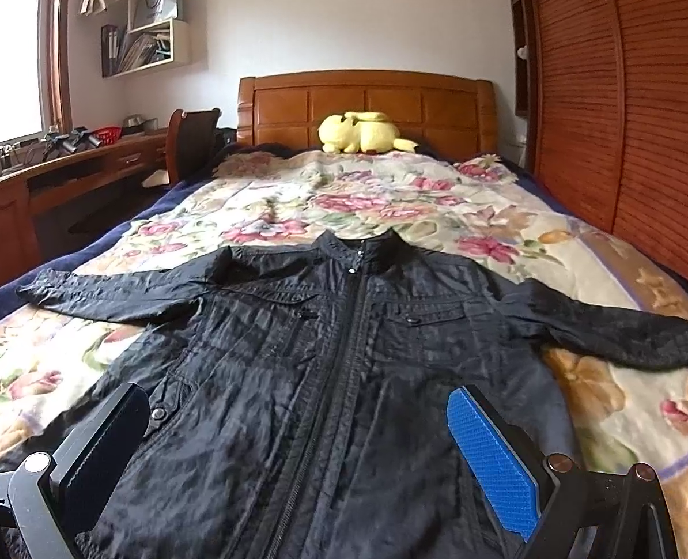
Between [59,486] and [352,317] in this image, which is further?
[352,317]

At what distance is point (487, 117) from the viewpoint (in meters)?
1.65

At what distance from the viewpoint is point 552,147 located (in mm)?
1241

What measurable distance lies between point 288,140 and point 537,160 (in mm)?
1254

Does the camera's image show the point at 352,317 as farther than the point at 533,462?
Yes

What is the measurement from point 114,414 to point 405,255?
0.58 metres

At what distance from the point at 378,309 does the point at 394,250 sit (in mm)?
158

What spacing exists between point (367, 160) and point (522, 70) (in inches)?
41.98

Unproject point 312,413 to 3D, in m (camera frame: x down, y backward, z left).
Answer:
(0.121, -0.307, 0.027)

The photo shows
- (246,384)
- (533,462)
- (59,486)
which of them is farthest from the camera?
(246,384)

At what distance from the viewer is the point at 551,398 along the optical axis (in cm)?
30.4

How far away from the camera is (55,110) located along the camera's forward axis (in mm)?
1244

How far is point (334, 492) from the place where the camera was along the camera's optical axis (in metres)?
0.23

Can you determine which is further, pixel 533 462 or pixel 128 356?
pixel 128 356

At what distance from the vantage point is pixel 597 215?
94.8 centimetres

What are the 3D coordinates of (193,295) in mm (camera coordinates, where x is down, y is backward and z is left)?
(23, -476, 212)

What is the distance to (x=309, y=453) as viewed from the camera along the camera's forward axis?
0.27m

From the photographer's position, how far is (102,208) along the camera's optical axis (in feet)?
4.54

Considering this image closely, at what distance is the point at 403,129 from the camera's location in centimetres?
171.0

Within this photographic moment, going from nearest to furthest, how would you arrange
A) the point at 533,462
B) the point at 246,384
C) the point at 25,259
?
the point at 533,462, the point at 246,384, the point at 25,259

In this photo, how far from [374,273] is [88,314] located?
1.539 ft

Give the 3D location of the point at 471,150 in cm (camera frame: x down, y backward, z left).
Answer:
(-66.9, -170.2, -67.8)

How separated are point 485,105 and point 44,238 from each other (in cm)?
217.1
